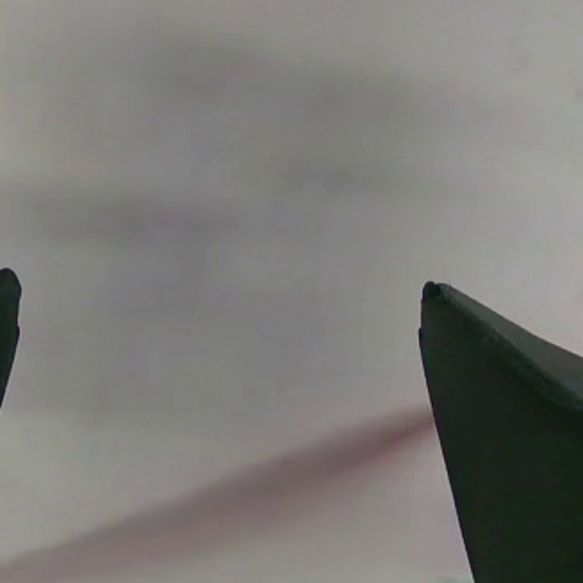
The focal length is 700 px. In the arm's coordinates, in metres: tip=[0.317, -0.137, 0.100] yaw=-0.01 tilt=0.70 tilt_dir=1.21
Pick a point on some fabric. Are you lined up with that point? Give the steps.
Fabric: pixel (238, 59)
Where the gripper would land if lowered vertically: (153, 205)
Error right in the picture ≈ 0.028 m
Error up in the picture ≈ 0.048 m
Picture right, in the arm's axes = (cos(yaw), sin(yaw)) = (cos(-0.01), sin(-0.01)) = (1.000, -0.010)
Picture up, in the arm's axes = (-sin(yaw), cos(yaw)) = (0.010, 1.000)
Move = error right × picture right + error up × picture up = 0.028 × (1.000, -0.010) + 0.048 × (0.010, 1.000) = (0.028, 0.048) m
Target = tip + move = (0.317, -0.137) + (0.028, 0.048) = (0.345, -0.089) m
Length of the move = √(0.028² + 0.048²) = 0.056 m
Lined up (within 0.02 m)? 0.056 ≥ 0.02, so no
